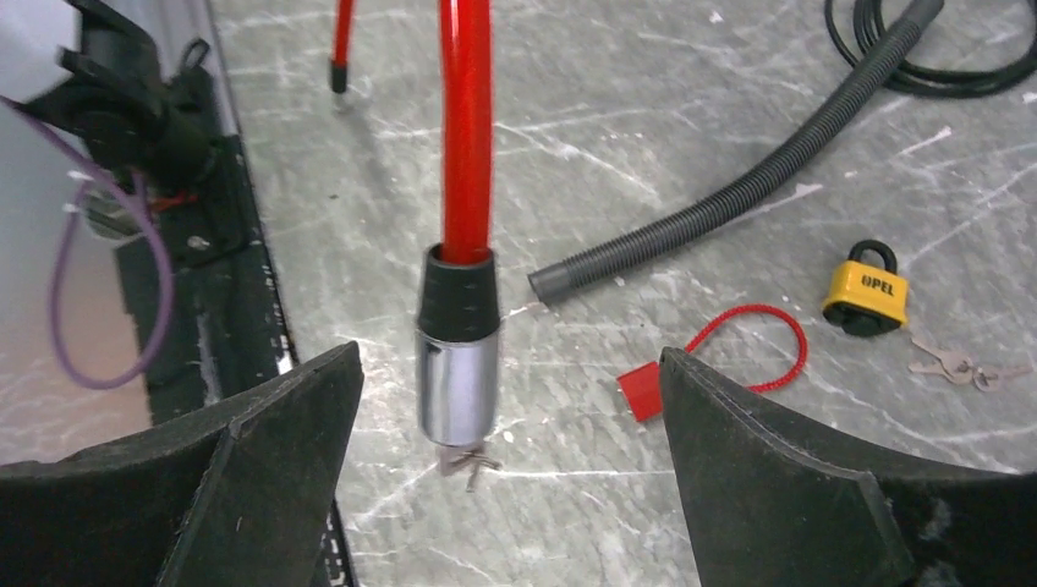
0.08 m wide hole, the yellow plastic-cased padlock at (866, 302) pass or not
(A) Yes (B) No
(A)
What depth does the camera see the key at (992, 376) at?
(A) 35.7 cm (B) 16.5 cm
(A)
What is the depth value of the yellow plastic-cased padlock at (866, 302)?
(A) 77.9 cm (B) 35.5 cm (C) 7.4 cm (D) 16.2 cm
(B)
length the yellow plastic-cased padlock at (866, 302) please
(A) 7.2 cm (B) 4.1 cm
(A)
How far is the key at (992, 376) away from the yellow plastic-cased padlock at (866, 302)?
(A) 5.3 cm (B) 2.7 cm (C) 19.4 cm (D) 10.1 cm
(D)
